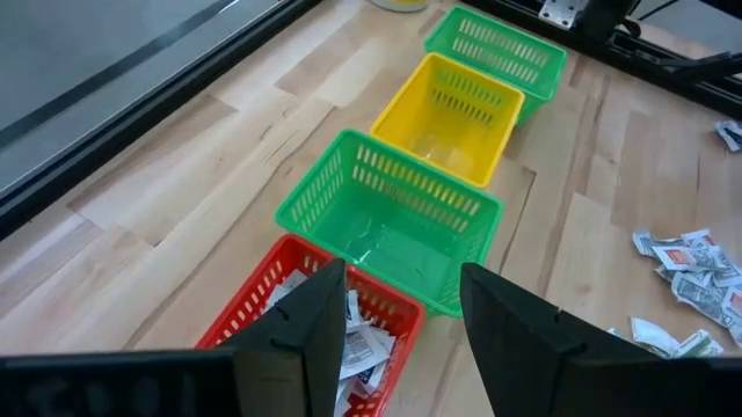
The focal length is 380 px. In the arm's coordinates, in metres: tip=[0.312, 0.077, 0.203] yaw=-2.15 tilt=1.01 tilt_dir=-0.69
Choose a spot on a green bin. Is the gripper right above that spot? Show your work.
Green bin: at (377, 207)
Where the gripper would land: (347, 396)
Gap right in the image ≈ 0.024 m
Gap up in the image ≈ 0.168 m
Image right, in the arm's axes = (cos(yaw), sin(yaw)) = (cos(-2.15), sin(-2.15)) = (-0.547, -0.837)
Image up, in the arm's axes = (-sin(yaw), cos(yaw)) = (0.837, -0.547)
Move = gap right × image right + gap up × image up = 0.024 × (-0.547, -0.837) + 0.168 × (0.837, -0.547) = (0.127, -0.112) m
Goal = tip + move = (0.312, 0.077) + (0.127, -0.112) = (0.439, -0.035) m
Distance to move = √(0.127² + (-0.112)²) = 0.169 m
Lined up (within 0.02 m)? 0.169 ≥ 0.02, so no
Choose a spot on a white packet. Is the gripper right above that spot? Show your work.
White packet: at (364, 352)
Where the gripper would land: (347, 396)
Gap right in the image ≈ 0.009 m
Gap up in the image ≈ 0.023 m
Image right, in the arm's axes = (cos(yaw), sin(yaw)) = (cos(-2.15), sin(-2.15)) = (-0.547, -0.837)
Image up, in the arm's axes = (-sin(yaw), cos(yaw)) = (0.837, -0.547)
Move = gap right × image right + gap up × image up = 0.009 × (-0.547, -0.837) + 0.023 × (0.837, -0.547) = (0.014, -0.020) m
Goal = tip + move = (0.312, 0.077) + (0.014, -0.020) = (0.326, 0.057) m
Distance to move = √(0.014² + (-0.020)²) = 0.024 m
Lined up (within 0.02 m)? 0.024 ≥ 0.02, so no
